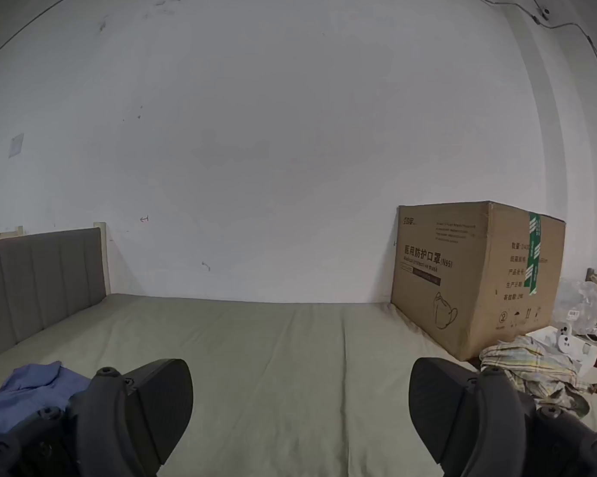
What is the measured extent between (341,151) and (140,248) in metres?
1.093

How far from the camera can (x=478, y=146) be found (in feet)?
3.622

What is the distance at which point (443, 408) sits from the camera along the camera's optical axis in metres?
0.056

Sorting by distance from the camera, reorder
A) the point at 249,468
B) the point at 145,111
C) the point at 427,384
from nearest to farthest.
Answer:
1. the point at 427,384
2. the point at 249,468
3. the point at 145,111

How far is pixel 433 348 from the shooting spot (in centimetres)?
67.9

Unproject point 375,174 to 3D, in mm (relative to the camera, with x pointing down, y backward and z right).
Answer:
(-312, -1124, 369)

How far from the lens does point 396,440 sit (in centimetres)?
32.8

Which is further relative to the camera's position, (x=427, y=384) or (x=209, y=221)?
(x=209, y=221)

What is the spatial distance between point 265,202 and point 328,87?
2.168 feet

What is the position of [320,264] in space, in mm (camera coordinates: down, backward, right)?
(120, -1142, 101)

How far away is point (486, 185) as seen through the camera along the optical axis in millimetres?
1121

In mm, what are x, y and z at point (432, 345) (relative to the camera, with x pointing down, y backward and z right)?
(358, -695, 456)

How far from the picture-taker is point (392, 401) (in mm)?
445

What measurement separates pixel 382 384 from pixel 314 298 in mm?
658

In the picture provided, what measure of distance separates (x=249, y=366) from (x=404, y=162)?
1.115m

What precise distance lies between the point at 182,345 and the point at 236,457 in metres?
0.444

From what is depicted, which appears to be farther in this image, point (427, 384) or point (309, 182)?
point (309, 182)

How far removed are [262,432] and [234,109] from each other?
4.005ft

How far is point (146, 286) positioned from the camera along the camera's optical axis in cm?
108.1

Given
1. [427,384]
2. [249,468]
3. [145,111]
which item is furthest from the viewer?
[145,111]

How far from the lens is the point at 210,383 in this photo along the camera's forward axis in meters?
0.490

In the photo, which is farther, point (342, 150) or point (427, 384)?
point (342, 150)

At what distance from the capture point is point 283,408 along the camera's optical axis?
42.9cm
